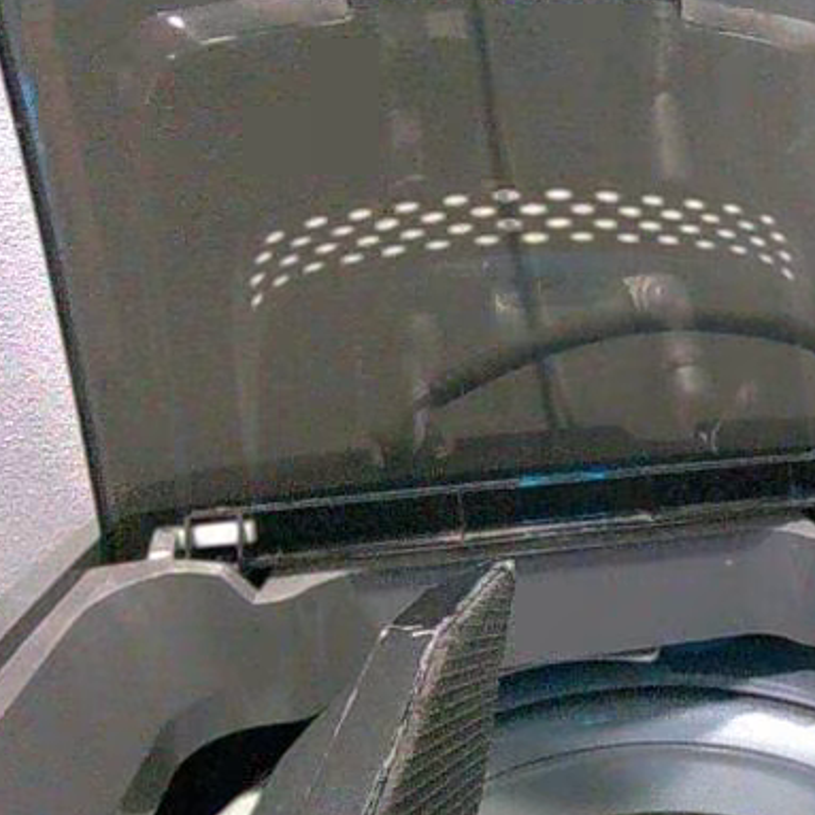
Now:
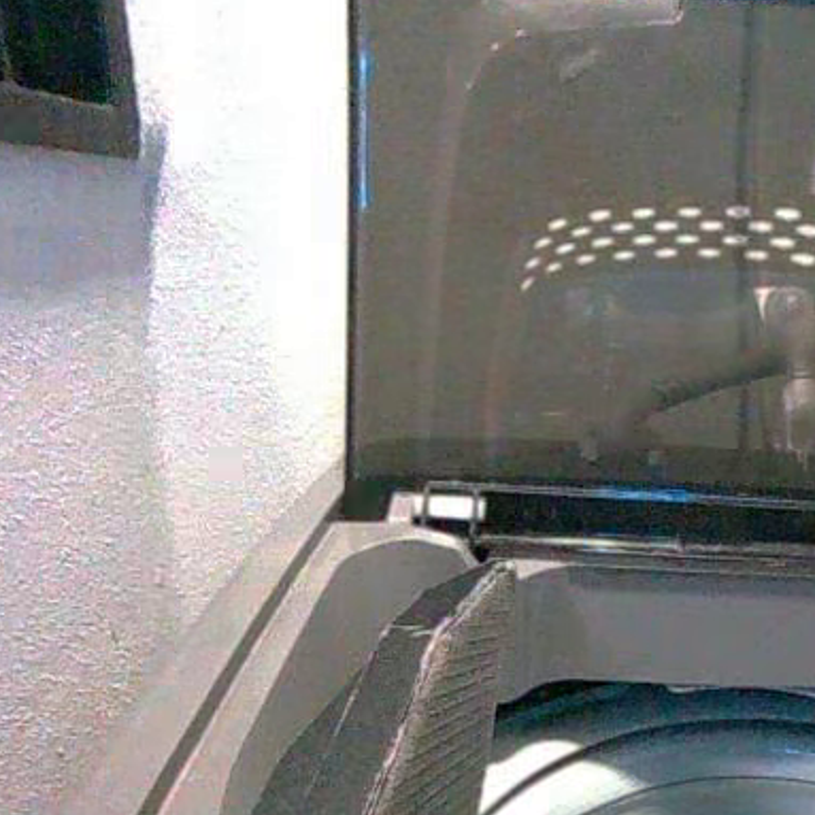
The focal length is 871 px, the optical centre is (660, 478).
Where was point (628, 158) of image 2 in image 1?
[333, 163]
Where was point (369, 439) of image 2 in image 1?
[119, 480]
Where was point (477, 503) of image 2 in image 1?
[243, 526]
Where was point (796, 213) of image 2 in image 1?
[516, 194]
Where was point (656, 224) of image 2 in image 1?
[377, 223]
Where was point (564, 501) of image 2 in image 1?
[345, 509]
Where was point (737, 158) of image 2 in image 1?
[444, 148]
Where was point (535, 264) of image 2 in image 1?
[260, 280]
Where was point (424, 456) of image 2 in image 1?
[183, 488]
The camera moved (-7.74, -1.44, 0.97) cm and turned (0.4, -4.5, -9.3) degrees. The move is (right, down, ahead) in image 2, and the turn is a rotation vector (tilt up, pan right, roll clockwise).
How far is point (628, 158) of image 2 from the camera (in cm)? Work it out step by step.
Match in image 1: (333, 163)
Lens distortion: small
Without the rotation = (333, 163) rotated by (-0.4, 4.5, 9.3) degrees = (462, 135)
Parallax in x = 462 − 628 = -166 px
Pixels from centre = 462 − 660 = -198 px
Depth = (focal length × move right − pixels from centre × move ahead) ÷ parallax = (871 × (-7.74) − (-198) × 0.97) ÷ (-166) = (-6741.54 − (-192.06)) ÷ (-166) = -6549.48 ÷ (-166) = 39.5 cm
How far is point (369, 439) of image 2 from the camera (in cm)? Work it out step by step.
Match in image 1: (119, 480)
Lens distortion: small
Without the rotation = (119, 480) rotated by (-0.4, 4.5, 9.3) degrees = (215, 408)
Parallax in x = 215 − 369 = -154 px
Pixels from centre = 215 − 660 = -445 px
Depth = (focal length × move right − pixels from centre × move ahead) ÷ parallax = (871 × (-7.74) − (-445) × 0.97) ÷ (-154) = (-6741.54 − (-431.65)) ÷ (-154) = -6309.89 ÷ (-154) = 41.0 cm
